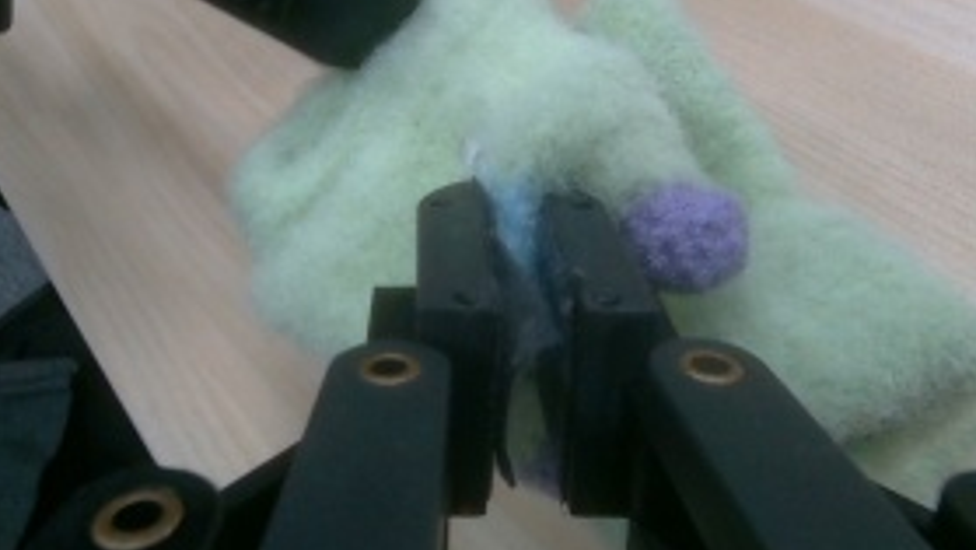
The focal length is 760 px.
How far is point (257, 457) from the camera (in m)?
0.172
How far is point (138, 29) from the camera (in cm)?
26.9
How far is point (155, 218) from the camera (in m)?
0.220
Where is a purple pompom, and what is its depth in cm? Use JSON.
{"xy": [687, 236], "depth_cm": 9.4}
